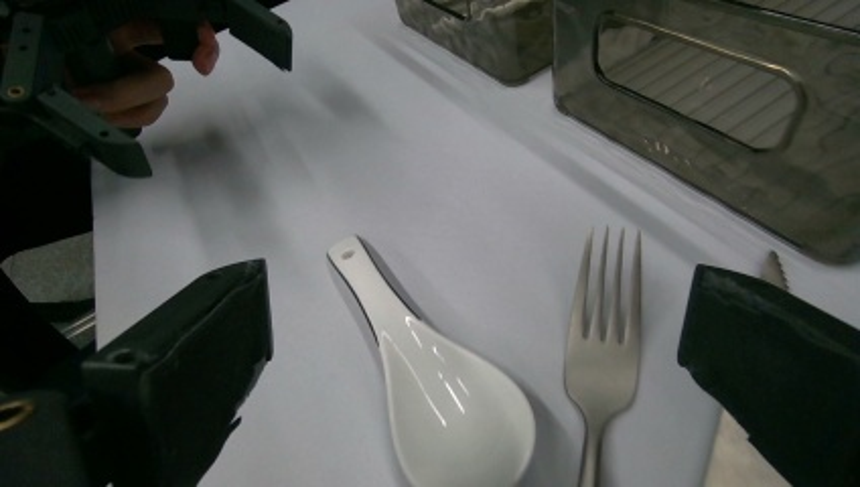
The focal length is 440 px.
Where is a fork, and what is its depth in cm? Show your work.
Location: (601, 360)
Endpoints: (567, 356), (638, 360)
Size in pixels = √((638 - 567)² + (360 - 356)²) = 71 px
Physical size ≈ 2.3 cm
Distance = focal length × physical size / size in pixels = 440 × 2.3 / 71 = 14.3 cm
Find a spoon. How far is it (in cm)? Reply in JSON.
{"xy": [461, 416], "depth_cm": 14.0}
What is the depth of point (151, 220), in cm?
27.2
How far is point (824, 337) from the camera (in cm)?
6.0
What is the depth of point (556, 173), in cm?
21.1
